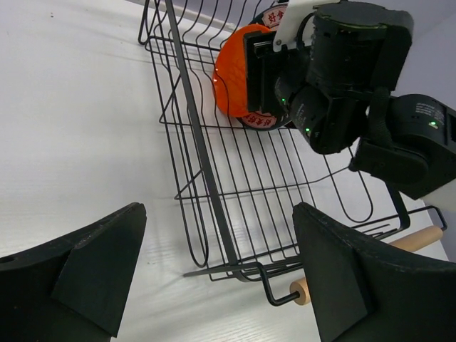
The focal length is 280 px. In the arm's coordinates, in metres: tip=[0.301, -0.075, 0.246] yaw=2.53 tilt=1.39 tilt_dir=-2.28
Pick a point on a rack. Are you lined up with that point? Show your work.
Rack: pixel (241, 177)
Spot straight below the gripper: (133, 268)
Error right in the picture ≈ 0.153 m
Error up in the picture ≈ 0.156 m
Picture right, in the arm's axes = (cos(yaw), sin(yaw)) = (cos(2.53), sin(2.53)) = (-0.819, 0.574)
Picture up, in the arm's axes = (-sin(yaw), cos(yaw)) = (-0.574, -0.819)
Move = error right × picture right + error up × picture up = 0.153 × (-0.819, 0.574) + 0.156 × (-0.574, -0.819) = (-0.215, -0.040) m
Target = tip + move = (0.301, -0.075) + (-0.215, -0.040) = (0.086, -0.115) m
Length of the move = √((-0.215)² + (-0.040)²) = 0.219 m
Lined up (within 0.02 m)? 0.219 ≥ 0.02, so no
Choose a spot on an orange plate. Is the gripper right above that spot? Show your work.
Orange plate: pixel (229, 76)
Spot straight below the gripper: (133, 268)
Error right in the picture ≈ 0.105 m
Error up in the picture ≈ 0.320 m
Picture right, in the arm's axes = (cos(yaw), sin(yaw)) = (cos(2.53), sin(2.53)) = (-0.819, 0.574)
Picture up, in the arm's axes = (-sin(yaw), cos(yaw)) = (-0.574, -0.819)
Move = error right × picture right + error up × picture up = 0.105 × (-0.819, 0.574) + 0.320 × (-0.574, -0.819) = (-0.270, -0.202) m
Target = tip + move = (0.301, -0.075) + (-0.270, -0.202) = (0.031, -0.277) m
Length of the move = √((-0.270)² + (-0.202)²) = 0.337 m
Lined up (within 0.02 m)? 0.337 ≥ 0.02, so no
